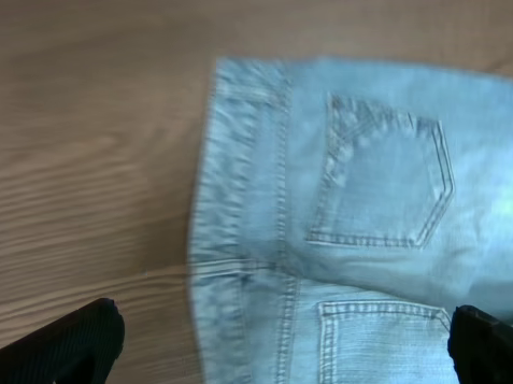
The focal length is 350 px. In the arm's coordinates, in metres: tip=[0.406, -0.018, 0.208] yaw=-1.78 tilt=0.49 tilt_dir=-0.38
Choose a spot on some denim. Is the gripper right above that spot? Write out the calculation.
Denim: pixel (412, 186)
Where the gripper would land: (262, 237)
Error right in the image ≈ 0.138 m
Error up in the image ≈ 0.048 m
Image right, in the arm's axes = (cos(yaw), sin(yaw)) = (cos(-1.78), sin(-1.78)) = (-0.208, -0.978)
Image up, in the arm's axes = (-sin(yaw), cos(yaw)) = (0.978, -0.208)
Move = error right × image right + error up × image up = 0.138 × (-0.208, -0.978) + 0.048 × (0.978, -0.208) = (0.018, -0.145) m
Target = tip + move = (0.406, -0.018) + (0.018, -0.145) = (0.424, -0.163) m
Length of the move = √(0.018² + (-0.145)²) = 0.146 m
Lined up (within 0.02 m)? 0.146 ≥ 0.02, so no
